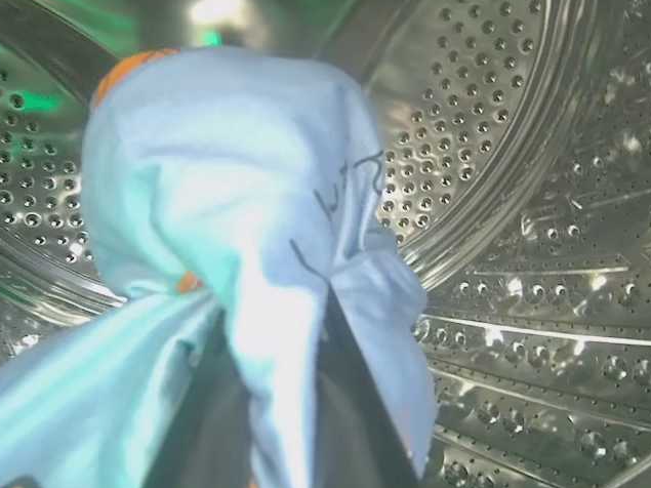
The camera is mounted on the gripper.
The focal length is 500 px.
- Order the point at (287, 16) and the point at (503, 212) by distance to the camera: which is closest?
A) the point at (287, 16) B) the point at (503, 212)
- A
- Distance of the point at (42, 261) from the lens?
A) 0.466 m B) 0.331 m
- B
- From this vantage point, how far off is the point at (350, 14)?
A) 0.150 m B) 0.316 m
- B
- Depth reading at the point at (436, 63)?
A) 0.186 m B) 0.342 m
- B
- I want to know how far the point at (340, 30) is from the point at (42, 261).
A) 0.252 m B) 0.787 m C) 0.368 m D) 0.539 m
- A
- Camera distance of the point at (340, 30)?
A) 0.087 m B) 0.319 m C) 0.046 m D) 0.167 m
- B
- Please estimate how far the point at (350, 14) lies from the point at (447, 108).
A) 0.444 m B) 0.207 m C) 0.096 m
- C
